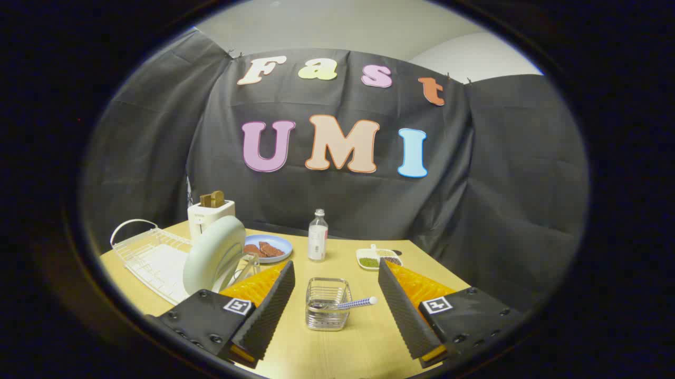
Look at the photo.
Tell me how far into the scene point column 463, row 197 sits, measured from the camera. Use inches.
About 34.0 in
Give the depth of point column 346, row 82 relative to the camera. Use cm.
About 78.0 cm
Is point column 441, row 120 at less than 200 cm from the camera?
Yes
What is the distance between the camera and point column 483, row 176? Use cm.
About 72.7 cm
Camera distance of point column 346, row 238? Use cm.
About 89.3 cm
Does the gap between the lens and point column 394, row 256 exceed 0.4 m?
Yes
